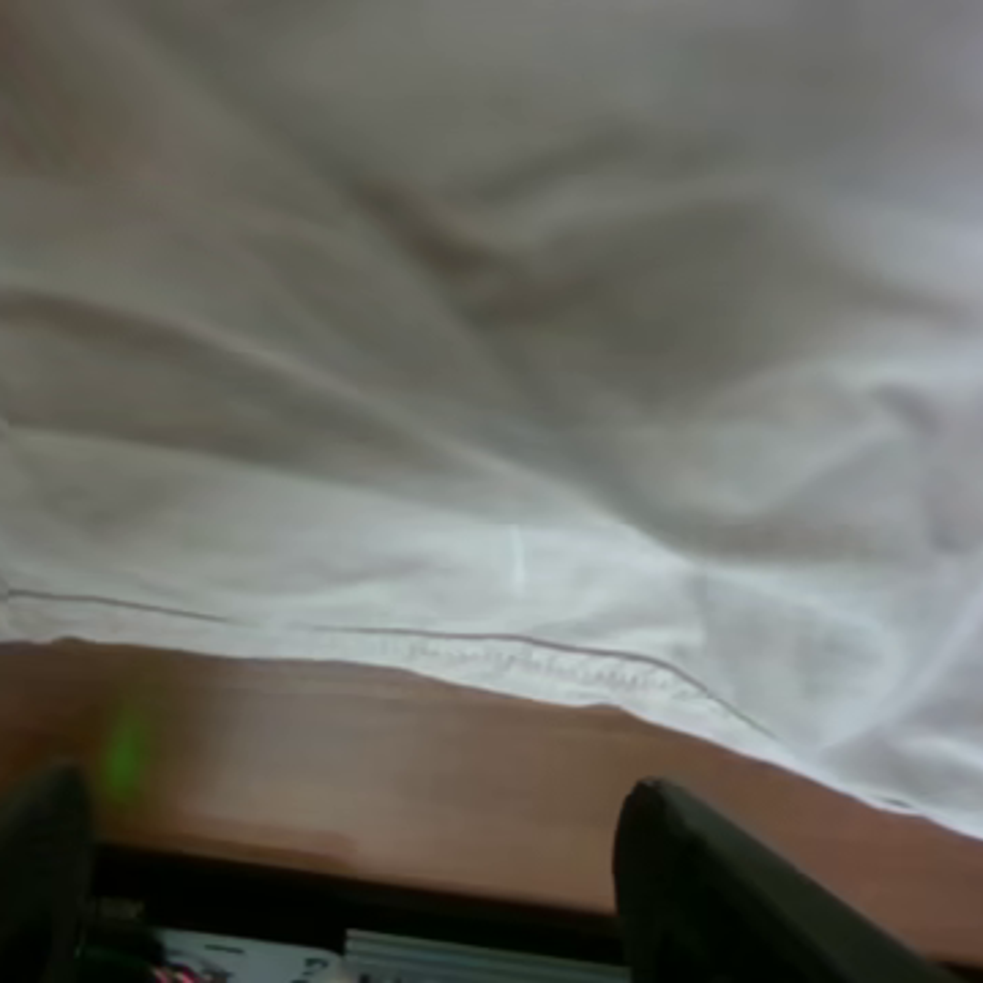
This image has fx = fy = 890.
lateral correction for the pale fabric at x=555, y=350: 1.3 in right
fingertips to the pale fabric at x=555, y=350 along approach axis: 2.8 in
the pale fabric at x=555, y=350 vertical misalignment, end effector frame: 1.1 in up
